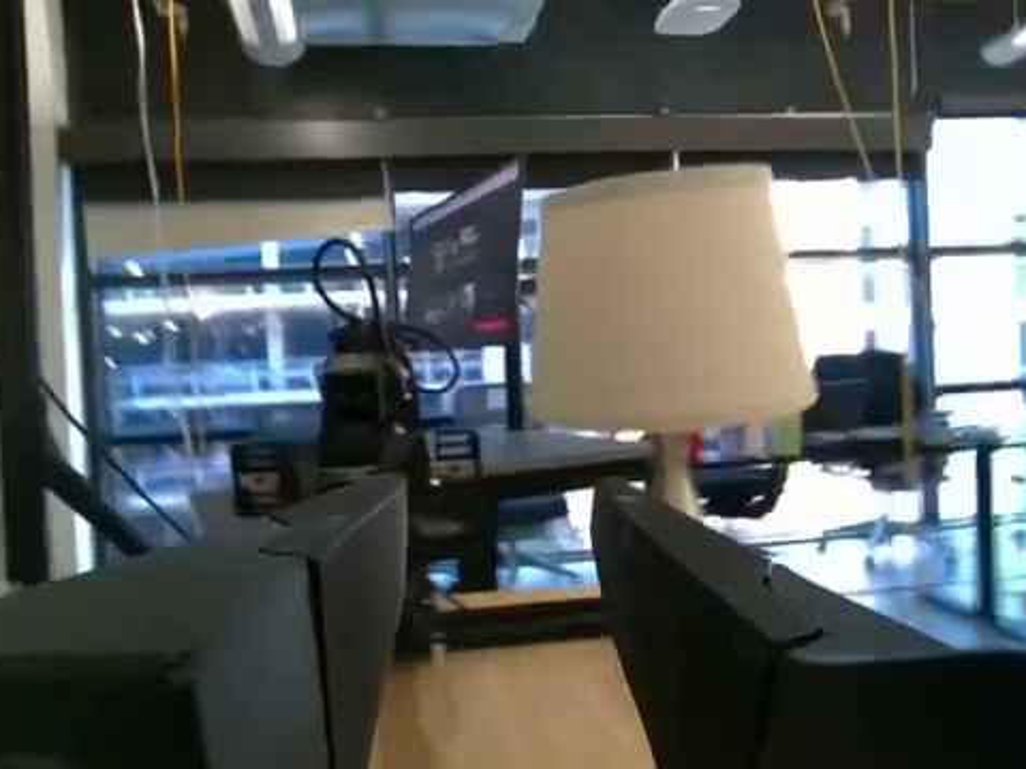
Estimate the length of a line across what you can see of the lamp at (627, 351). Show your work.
True span ≈ 22.2 cm
Endpoints: (532, 371), (794, 317)
Apparent span = sqrt((794 - 532)^2 + (371 - 317)^2) = 268 px
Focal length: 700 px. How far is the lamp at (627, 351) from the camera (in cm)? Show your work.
Depth = focal length * true span / apparent span = 700 * 22.2 / 268 = 58.0 cm
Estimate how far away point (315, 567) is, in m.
0.072
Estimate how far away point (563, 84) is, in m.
3.524
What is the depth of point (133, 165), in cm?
339.4
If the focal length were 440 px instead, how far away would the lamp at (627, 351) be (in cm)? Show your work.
Depth = focal length * true span / apparent span = 440 * 22.2 / 268 = 36.4 cm
